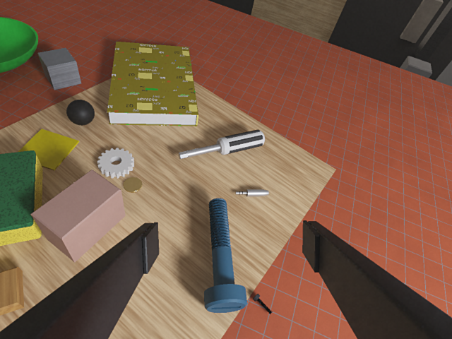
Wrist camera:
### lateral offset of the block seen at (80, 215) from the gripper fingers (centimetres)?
left 12.9 centimetres

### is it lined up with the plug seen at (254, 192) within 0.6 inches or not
no

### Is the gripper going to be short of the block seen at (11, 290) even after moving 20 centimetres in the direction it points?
no

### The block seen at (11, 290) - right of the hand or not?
no

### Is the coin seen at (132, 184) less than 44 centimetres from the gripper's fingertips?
yes

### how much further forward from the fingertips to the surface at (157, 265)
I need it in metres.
0.133 metres

